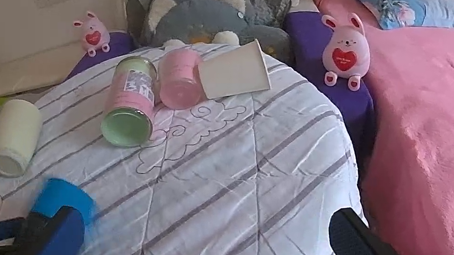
Query: After mirroring the image left-to-right, is the pink toy rabbit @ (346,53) on the right or left side?
Result: left
Query: If the pink toy rabbit were pushed a little toward the left edge of the frame, would it get farther from the centre?
Result: no
Query: If a second camera were placed far out along the first camera's view direction, facing back at it, which object would it see as closer, the white paper cup @ (235,73) or the pink toy rabbit?
Result: the pink toy rabbit
Query: In a depth image where larger numbers mean farther from the camera, which would have the smaller value, the pink toy rabbit or the white paper cup @ (235,73)?
Result: the white paper cup
